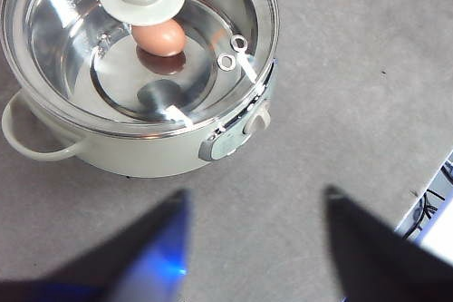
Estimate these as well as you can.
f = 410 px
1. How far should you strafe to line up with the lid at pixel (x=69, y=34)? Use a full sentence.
The lateral offset of the lid at pixel (x=69, y=34) from the gripper fingertips is 189 millimeters to the left.
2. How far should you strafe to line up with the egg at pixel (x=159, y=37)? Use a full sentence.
The lateral offset of the egg at pixel (x=159, y=37) from the gripper fingertips is 91 millimeters to the left.
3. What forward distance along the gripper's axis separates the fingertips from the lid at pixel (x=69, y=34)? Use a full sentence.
Looking down the gripper's axis, the fingertips are behind the lid at pixel (x=69, y=34) by 308 millimeters.
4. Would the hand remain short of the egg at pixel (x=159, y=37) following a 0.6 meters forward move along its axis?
No
